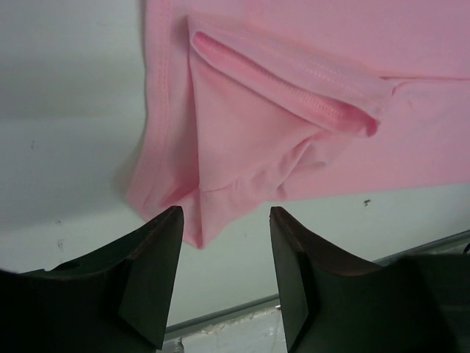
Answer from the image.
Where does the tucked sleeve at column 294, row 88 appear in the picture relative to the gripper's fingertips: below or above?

above

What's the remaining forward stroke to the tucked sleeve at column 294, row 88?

~86 mm

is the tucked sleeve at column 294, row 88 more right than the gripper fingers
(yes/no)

yes

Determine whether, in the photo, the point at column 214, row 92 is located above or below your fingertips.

above

